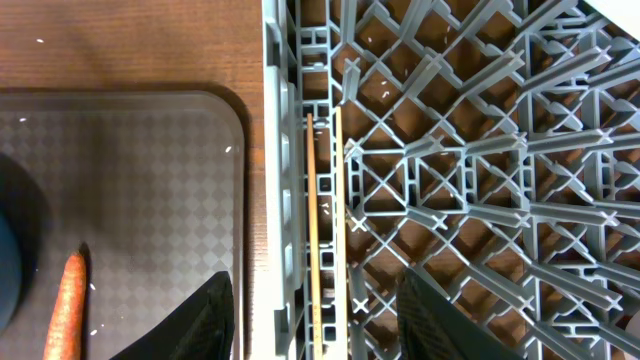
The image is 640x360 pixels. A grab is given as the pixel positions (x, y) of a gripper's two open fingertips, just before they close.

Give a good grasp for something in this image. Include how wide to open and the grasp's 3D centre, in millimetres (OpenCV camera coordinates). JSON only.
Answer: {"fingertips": [[559, 90], [585, 47]], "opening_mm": 35, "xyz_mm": [182, -78, 230]}

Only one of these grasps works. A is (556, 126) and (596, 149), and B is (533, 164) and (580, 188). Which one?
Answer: A

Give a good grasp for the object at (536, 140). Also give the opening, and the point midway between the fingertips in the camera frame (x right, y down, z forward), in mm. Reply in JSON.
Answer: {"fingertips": [[557, 156], [586, 123]], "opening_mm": 31, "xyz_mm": [181, -27, 229]}

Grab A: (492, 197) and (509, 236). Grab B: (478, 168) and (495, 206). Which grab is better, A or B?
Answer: A

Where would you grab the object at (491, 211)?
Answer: [[498, 237], [502, 193]]

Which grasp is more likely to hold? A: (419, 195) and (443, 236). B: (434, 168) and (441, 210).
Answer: A

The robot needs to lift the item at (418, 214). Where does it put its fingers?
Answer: [[422, 198], [430, 239]]

